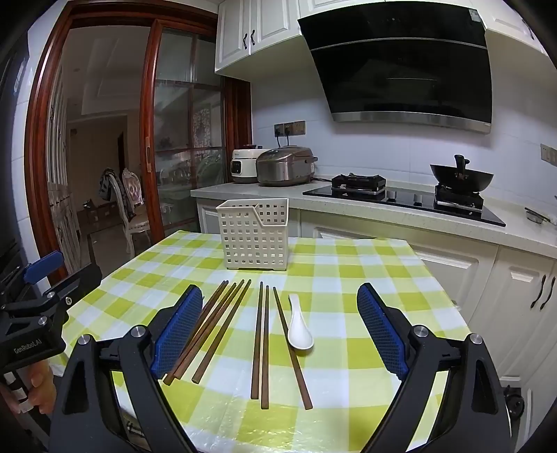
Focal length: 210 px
**What's the distance to the spot at 201,168 from the camera position?**
~147.0 cm

**What's the distance to the spot at 235,240 from the camera position?**
~46.0 cm

**What's the distance to the spot at 459,272 from the camera position?**
~49.2 cm

**What's the distance to the spot at 326,157 from the camera position?**
~128.2 cm

